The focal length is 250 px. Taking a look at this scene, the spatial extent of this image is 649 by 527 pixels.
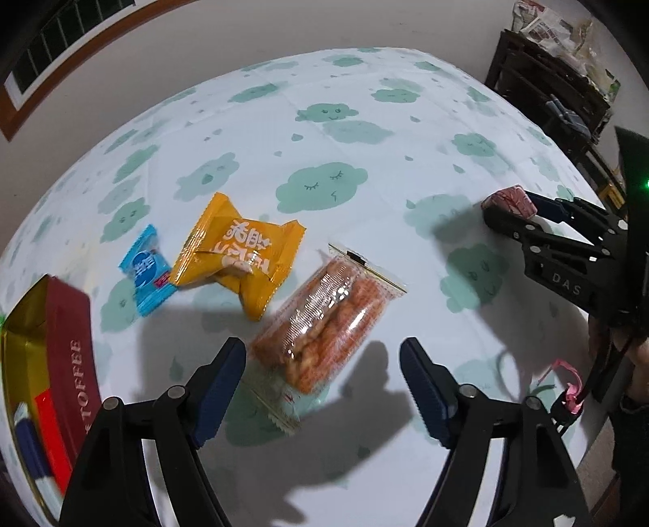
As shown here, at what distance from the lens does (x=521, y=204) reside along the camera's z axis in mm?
149

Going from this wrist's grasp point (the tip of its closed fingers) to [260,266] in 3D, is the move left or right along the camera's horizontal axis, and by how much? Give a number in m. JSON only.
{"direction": "left", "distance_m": 0.033}

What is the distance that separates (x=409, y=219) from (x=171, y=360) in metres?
0.190

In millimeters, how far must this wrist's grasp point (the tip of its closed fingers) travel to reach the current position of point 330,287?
29

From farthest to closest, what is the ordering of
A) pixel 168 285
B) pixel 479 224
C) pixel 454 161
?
pixel 454 161 → pixel 479 224 → pixel 168 285

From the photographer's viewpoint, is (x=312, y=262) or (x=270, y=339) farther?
(x=312, y=262)

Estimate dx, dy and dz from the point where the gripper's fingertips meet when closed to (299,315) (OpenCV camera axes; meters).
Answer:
(-0.012, -0.014, -0.002)

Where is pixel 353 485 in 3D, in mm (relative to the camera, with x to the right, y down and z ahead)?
(17, 118, 104)

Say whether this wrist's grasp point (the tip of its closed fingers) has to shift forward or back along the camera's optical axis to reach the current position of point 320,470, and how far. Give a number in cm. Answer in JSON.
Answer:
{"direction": "back", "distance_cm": 2.2}

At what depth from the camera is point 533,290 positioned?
14.6cm

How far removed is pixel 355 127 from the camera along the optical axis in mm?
217

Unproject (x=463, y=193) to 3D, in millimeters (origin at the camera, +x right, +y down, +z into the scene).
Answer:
(120, -70, 182)

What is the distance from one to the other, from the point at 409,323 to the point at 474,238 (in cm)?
8.8

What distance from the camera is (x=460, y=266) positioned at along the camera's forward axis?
155 mm

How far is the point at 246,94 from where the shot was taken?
0.261 metres

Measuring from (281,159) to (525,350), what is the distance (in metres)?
0.247

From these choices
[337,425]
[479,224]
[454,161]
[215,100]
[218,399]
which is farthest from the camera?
[215,100]

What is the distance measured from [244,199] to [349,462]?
7.60 inches

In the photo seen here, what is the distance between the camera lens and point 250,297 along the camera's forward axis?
0.448 ft

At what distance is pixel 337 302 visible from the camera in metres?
0.130

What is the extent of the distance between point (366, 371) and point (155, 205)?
0.721 ft

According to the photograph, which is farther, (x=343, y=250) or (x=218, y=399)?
(x=343, y=250)

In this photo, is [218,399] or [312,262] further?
[312,262]

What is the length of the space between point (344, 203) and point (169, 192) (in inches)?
6.30

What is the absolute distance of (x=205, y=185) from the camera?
0.624ft

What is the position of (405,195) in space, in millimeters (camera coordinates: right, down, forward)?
(63, -62, 180)

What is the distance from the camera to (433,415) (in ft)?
0.231
